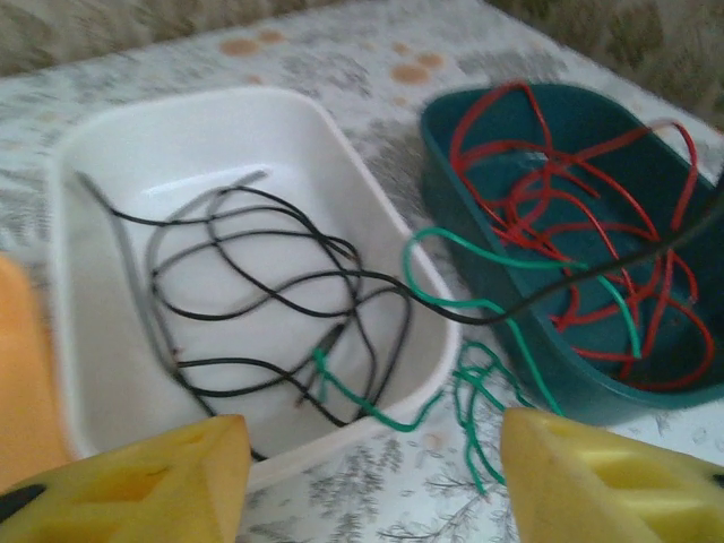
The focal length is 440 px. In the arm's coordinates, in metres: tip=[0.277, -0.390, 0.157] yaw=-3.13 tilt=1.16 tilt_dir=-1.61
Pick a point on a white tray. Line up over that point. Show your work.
White tray: at (102, 147)
Going straight down, the gripper lands at: (343, 541)
Gap right in the image ~ -0.159 m
Gap up in the image ~ 0.201 m
Image right, in the arm's axes = (cos(yaw), sin(yaw)) = (cos(-3.13), sin(-3.13)) = (-1.000, -0.012)
Image up, in the arm's axes = (-sin(yaw), cos(yaw)) = (0.012, -1.000)
Move = gap right * image right + gap up * image up = -0.159 * (-1.000, -0.012) + 0.201 * (0.012, -1.000) = (0.161, -0.199) m
Goal = tip + move = (0.277, -0.390) + (0.161, -0.199) = (0.438, -0.589) m
Length of the move = sqrt(0.161**2 + (-0.199)**2) = 0.256 m
Lined up to begin with (within 0.02 m)? 0.256 >= 0.02, so no
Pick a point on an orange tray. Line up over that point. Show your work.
Orange tray: at (17, 373)
Going straight down, the gripper lands at: (343, 541)
Gap right in the image ~ -0.172 m
Gap up in the image ~ 0.072 m
Image right, in the arm's axes = (cos(yaw), sin(yaw)) = (cos(-3.13), sin(-3.13)) = (-1.000, -0.012)
Image up, in the arm's axes = (-sin(yaw), cos(yaw)) = (0.012, -1.000)
Move = gap right * image right + gap up * image up = -0.172 * (-1.000, -0.012) + 0.072 * (0.012, -1.000) = (0.173, -0.070) m
Goal = tip + move = (0.277, -0.390) + (0.173, -0.070) = (0.450, -0.460) m
Length of the move = sqrt(0.173**2 + (-0.070)**2) = 0.187 m
Lined up to begin with (within 0.02 m)? 0.187 >= 0.02, so no
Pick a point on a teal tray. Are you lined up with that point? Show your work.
Teal tray: at (588, 390)
Going straight down, the gripper lands at: (343, 541)
Gap right in the image ~ 0.106 m
Gap up in the image ~ 0.051 m
Image right, in the arm's axes = (cos(yaw), sin(yaw)) = (cos(-3.13), sin(-3.13)) = (-1.000, -0.012)
Image up, in the arm's axes = (-sin(yaw), cos(yaw)) = (0.012, -1.000)
Move = gap right * image right + gap up * image up = 0.106 * (-1.000, -0.012) + 0.051 * (0.012, -1.000) = (-0.105, -0.052) m
Goal = tip + move = (0.277, -0.390) + (-0.105, -0.052) = (0.172, -0.442) m
Length of the move = sqrt((-0.105)**2 + (-0.052)**2) = 0.117 m
Lined up (within 0.02 m)? 0.117 >= 0.02, so no
